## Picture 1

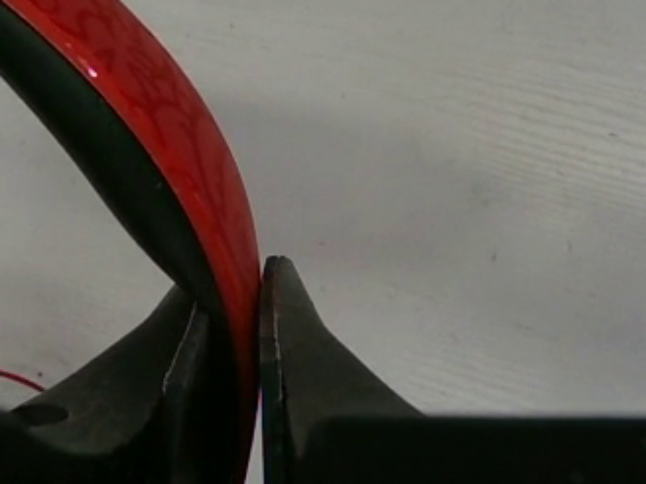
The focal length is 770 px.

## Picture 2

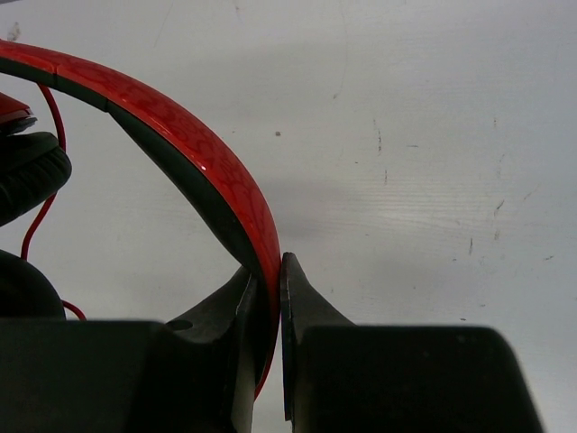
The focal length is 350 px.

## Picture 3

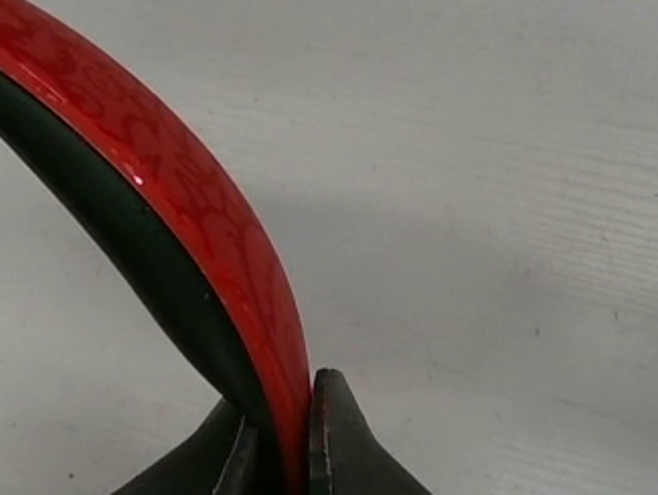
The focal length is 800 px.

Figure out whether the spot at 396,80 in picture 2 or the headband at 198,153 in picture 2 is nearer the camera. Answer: That's the headband at 198,153 in picture 2.
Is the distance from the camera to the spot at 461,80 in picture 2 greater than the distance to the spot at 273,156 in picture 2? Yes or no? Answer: no
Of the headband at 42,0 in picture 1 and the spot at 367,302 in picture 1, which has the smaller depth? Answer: The nearer one is the headband at 42,0 in picture 1.
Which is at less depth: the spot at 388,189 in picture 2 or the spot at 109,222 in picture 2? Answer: The spot at 388,189 in picture 2 is nearer the lens.
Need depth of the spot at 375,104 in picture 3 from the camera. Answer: 0.349 meters or so.
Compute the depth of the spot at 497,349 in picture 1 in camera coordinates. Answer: That's 0.333 meters.
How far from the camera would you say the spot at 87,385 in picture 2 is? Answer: 0.030 meters or so.
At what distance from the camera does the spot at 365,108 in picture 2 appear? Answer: It's about 0.365 meters away.
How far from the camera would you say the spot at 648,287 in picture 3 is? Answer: Looks like 0.299 meters.
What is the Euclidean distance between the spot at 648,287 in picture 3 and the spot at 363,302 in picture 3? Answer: Approximately 0.116 meters.
